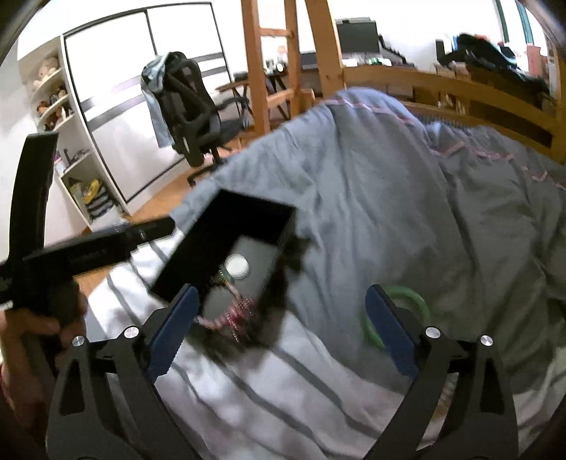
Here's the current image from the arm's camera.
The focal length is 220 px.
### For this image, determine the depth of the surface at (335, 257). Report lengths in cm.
It's about 26.7 cm away.

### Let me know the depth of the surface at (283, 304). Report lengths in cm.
Maybe 23.5 cm.

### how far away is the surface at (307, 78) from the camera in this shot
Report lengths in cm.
I'd estimate 163.7 cm.

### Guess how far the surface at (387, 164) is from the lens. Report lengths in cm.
Around 32.9 cm.

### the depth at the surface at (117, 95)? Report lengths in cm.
120.2 cm or so.

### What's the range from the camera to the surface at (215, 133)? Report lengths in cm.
Looks like 126.4 cm.

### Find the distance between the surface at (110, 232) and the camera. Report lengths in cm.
Roughly 10.3 cm.

